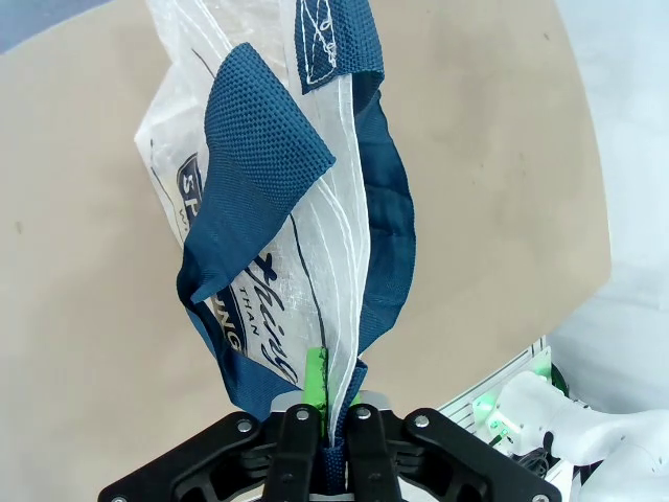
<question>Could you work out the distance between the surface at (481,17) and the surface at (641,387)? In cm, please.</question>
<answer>About 102.9 centimetres apart.</answer>
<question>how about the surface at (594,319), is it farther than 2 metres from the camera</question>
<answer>no</answer>
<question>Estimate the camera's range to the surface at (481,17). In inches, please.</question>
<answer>Somewhere near 16.3 inches.</answer>
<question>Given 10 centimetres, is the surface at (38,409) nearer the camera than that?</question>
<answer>no</answer>
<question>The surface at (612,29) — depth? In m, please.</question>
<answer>About 0.490 metres.</answer>
